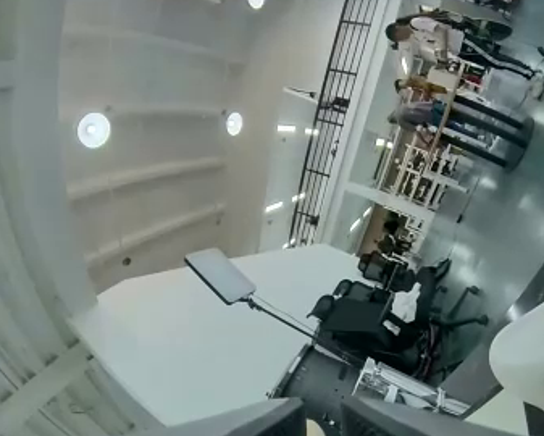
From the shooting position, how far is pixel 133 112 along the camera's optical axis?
460.7cm

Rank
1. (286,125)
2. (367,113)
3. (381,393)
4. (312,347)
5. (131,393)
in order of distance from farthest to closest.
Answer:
(286,125) → (367,113) → (312,347) → (131,393) → (381,393)

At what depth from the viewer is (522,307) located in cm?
22.6

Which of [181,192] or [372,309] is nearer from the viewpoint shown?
[372,309]

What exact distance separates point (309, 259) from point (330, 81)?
160.04 inches

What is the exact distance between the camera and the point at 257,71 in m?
5.66

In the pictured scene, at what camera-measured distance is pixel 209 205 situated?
21.857 feet

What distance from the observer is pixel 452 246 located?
2.57 metres

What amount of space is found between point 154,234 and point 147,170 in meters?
1.47

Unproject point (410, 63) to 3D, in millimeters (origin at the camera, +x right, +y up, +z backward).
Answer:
(2833, 3597, -4650)

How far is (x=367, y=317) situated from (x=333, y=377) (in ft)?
1.85

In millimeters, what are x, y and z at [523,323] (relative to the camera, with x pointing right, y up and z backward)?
(247, -91, -145)

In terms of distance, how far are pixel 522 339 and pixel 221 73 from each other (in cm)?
664.3

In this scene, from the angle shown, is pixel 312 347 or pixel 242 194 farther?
pixel 242 194

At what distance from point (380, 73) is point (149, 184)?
213.30 inches

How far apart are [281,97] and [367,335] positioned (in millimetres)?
5702

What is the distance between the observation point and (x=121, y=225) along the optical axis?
17.065ft

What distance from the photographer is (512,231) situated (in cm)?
124.8

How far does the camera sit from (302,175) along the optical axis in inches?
248.42

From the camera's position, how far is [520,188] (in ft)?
4.42

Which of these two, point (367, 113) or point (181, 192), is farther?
point (181, 192)

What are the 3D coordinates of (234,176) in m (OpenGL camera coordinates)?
(-0.972, 1.081, -6.593)

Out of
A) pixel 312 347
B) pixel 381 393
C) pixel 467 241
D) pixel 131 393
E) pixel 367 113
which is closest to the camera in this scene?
pixel 381 393
